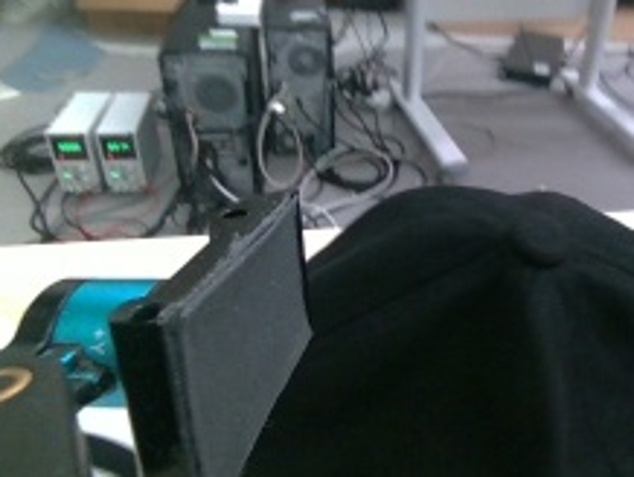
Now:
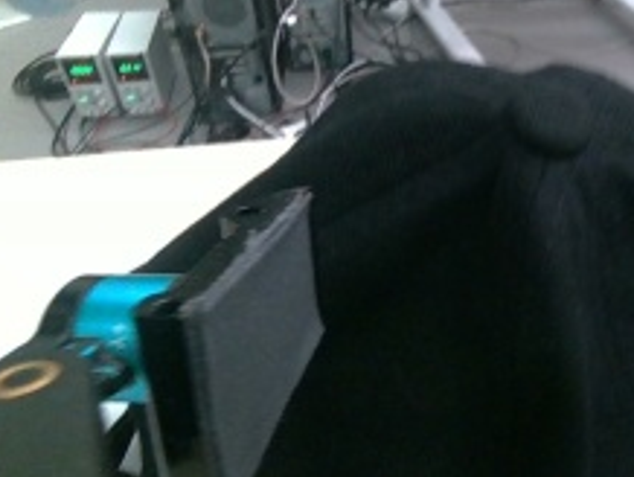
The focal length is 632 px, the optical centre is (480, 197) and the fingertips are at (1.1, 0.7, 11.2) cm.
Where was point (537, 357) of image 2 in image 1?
[528, 409]
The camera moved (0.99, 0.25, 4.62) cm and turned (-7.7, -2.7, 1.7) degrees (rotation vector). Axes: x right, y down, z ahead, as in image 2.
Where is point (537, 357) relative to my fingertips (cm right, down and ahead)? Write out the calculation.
Same point in image 1: (528, 409)
Lens distortion: small
Without the rotation = (528, 409) rotated by (7.7, 2.7, -1.7) degrees = (561, 317)
Parallax in y = 317 - 357 = -40 px
Pixels from centre = 317 - 197 = 120 px
Depth = (focal length * move down - pixels from centre * move ahead) / parallax = (632 * 0.25 - 120 * 4.62) / (-40) = (158 - 554.4) / (-40) = -396.4 / (-40) = 9.9 cm
Right of the camera = (x - centre x) * depth / focal length = (537 - 480) * 9.9 / 632 = 0.9 cm
Down from the camera = (y - centre y) * depth / focal length = (357 - 197) * 9.9 / 632 = 2.5 cm
Offset = (right, down, depth) - fingertips = (0.9, 2.5, 9.9) - (1.1, 0.7, 11.2) = (-0.2, 1.8, -1.3) cm
Is that point where the fingertips would close? maybe
